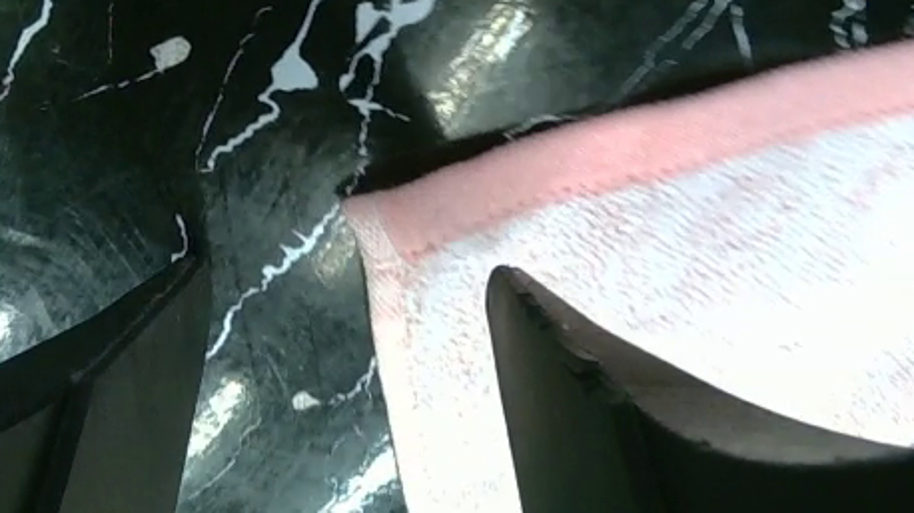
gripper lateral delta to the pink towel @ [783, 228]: right by 10.0 cm
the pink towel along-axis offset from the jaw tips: 2.6 cm
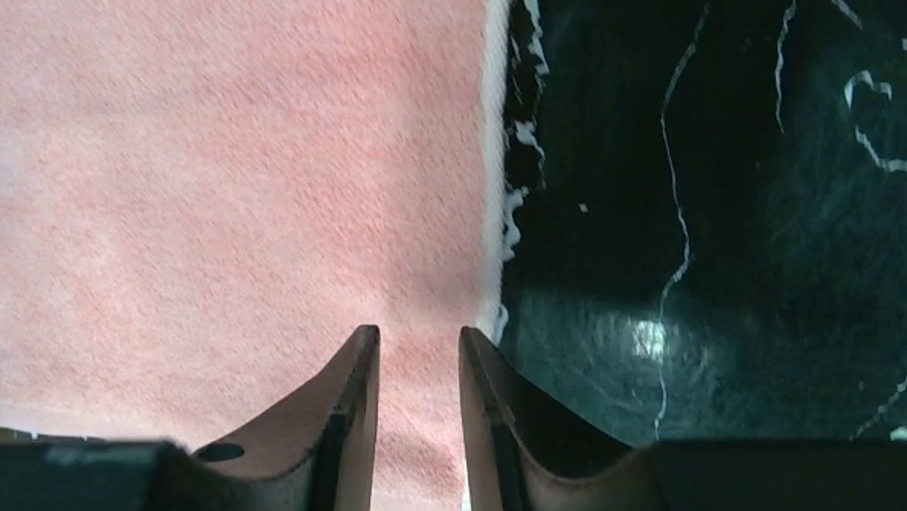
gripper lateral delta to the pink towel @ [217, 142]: left by 6.0 cm
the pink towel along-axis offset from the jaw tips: 6.1 cm
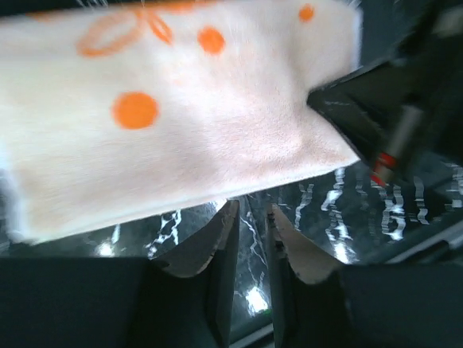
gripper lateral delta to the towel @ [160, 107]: left by 6.2 cm
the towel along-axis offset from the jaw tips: 8.5 cm
